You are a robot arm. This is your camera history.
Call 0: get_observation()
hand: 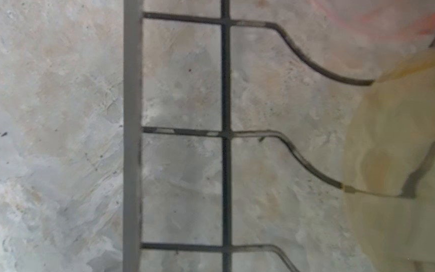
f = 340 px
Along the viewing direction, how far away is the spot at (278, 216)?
149 mm.

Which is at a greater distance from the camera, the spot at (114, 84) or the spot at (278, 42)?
The spot at (278, 42).

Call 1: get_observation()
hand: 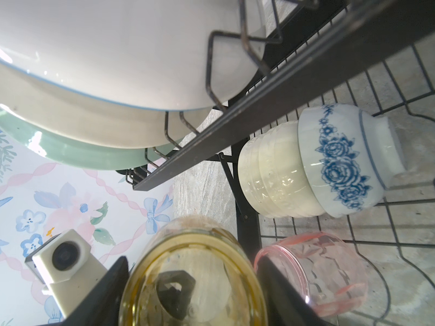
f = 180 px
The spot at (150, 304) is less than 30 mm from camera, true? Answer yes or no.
No.

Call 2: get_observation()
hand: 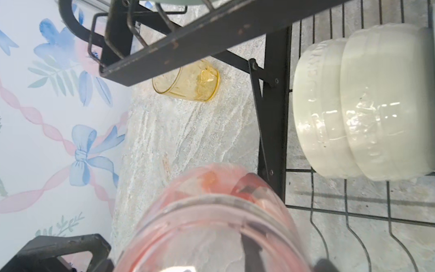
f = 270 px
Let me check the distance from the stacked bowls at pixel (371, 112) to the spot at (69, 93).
692 mm.

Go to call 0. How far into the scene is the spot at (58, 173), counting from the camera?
121 mm.

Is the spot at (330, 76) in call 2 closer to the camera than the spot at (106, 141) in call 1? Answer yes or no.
No.

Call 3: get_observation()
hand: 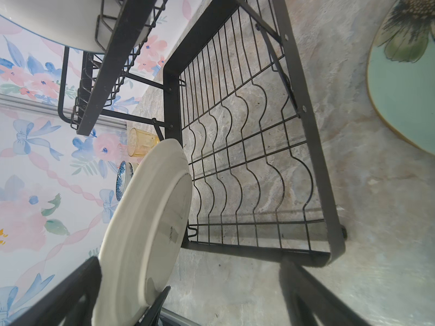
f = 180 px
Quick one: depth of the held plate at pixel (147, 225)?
135 mm.

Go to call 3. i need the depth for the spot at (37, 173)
600 mm.

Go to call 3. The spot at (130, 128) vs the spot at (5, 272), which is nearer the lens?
The spot at (5, 272).

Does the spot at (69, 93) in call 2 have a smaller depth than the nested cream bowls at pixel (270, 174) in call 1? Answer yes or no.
No.

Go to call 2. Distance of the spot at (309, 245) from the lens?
306 mm.

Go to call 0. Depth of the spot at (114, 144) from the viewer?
128 mm.

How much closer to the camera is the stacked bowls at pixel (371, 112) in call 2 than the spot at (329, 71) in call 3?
87 mm.

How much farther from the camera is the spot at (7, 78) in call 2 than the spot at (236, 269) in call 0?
441 mm.

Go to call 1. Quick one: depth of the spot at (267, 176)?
217 mm.

